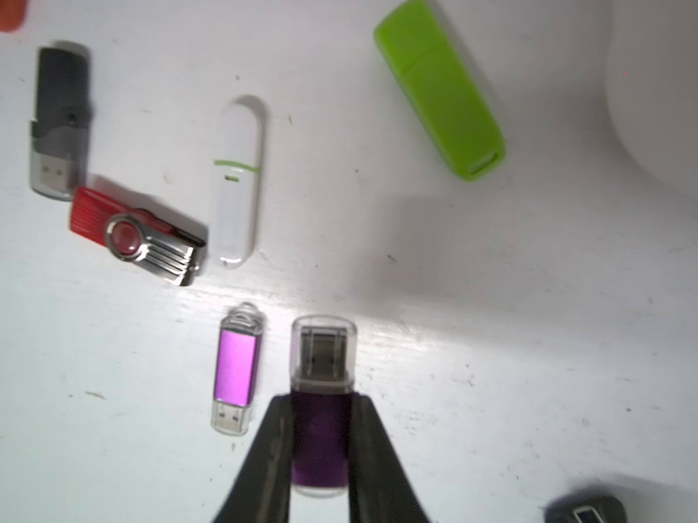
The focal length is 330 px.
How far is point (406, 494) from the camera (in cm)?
6.2
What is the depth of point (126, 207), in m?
0.13
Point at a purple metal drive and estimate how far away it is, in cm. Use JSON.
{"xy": [243, 325], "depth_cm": 13.2}
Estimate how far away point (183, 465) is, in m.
0.15
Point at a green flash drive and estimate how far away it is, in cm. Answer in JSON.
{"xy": [415, 46], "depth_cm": 10.5}
